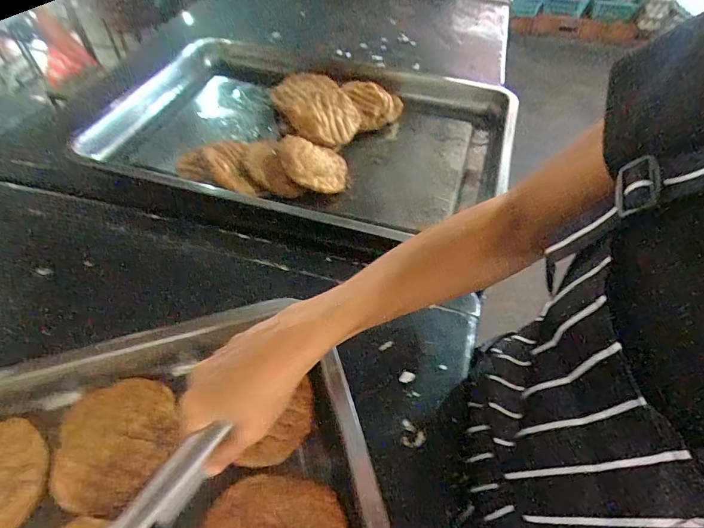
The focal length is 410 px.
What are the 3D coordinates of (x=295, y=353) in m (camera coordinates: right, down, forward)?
(-0.037, 0.059, 0.271)

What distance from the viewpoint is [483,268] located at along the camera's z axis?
12.79 inches

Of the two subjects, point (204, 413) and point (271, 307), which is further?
point (271, 307)

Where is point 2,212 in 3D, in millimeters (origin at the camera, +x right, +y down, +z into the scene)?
(-455, -66, 537)

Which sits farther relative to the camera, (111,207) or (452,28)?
(452,28)

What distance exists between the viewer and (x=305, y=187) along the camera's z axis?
553 mm

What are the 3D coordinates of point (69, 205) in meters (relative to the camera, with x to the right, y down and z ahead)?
(-0.374, -0.078, 0.546)

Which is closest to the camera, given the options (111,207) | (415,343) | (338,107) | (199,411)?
(199,411)

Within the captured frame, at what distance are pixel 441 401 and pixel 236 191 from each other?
1.143 feet

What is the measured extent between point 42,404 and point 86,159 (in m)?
0.334

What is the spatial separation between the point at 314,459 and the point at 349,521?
5.6cm

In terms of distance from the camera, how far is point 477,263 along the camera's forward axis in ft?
1.056

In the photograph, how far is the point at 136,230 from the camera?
0.515 metres

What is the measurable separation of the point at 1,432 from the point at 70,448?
0.216 ft

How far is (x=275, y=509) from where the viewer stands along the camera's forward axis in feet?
1.089

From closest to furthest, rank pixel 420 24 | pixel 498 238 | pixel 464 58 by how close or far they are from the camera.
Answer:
pixel 498 238 < pixel 464 58 < pixel 420 24

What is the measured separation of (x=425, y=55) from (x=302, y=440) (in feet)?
2.632

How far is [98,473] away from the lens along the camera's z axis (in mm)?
337

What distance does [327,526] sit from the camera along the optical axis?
0.327 metres

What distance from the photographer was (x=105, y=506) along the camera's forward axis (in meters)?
0.326

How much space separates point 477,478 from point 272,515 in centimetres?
17.7

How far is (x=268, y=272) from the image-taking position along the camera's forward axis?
49.2 cm

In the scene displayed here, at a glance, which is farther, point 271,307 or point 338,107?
point 338,107
